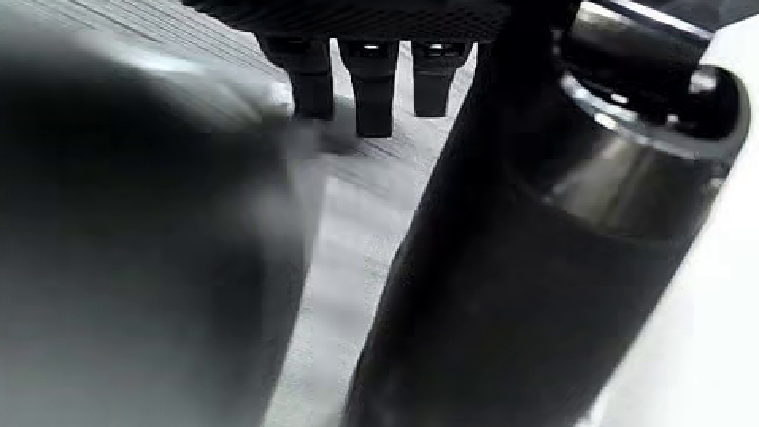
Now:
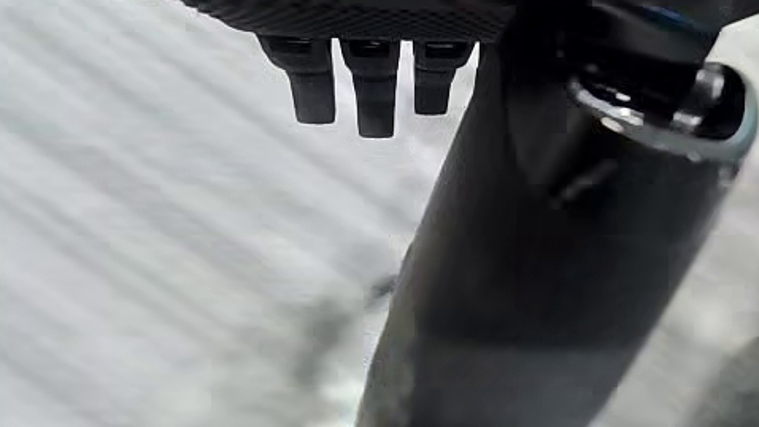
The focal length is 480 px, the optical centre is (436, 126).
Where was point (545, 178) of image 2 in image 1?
on the gripper
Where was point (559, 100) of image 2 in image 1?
on the gripper
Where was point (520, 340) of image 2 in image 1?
on the gripper
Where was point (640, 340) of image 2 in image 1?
on the gripper
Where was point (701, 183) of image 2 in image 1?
on the gripper
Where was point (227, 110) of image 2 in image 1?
out of view
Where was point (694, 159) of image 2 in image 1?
on the gripper
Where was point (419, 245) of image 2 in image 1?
on the gripper
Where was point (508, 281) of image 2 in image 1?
on the gripper
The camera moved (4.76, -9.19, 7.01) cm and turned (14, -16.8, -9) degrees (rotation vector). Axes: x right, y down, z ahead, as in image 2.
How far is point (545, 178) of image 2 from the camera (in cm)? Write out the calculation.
Same point in image 1: it moves with the camera, so can't triangulate
Estimated depth ≈ 7.6 cm
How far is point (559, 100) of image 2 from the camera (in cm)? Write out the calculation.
Same point in image 1: it moves with the camera, so can't triangulate
Estimated depth ≈ 7.2 cm
